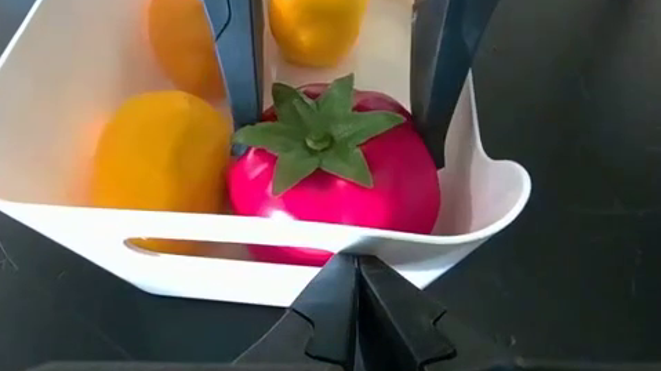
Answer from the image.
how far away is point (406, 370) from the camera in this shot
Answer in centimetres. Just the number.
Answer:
6.5
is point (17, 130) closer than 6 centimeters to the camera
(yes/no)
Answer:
no
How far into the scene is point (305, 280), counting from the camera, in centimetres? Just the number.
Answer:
13.1
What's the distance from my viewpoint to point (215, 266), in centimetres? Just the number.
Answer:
12.6
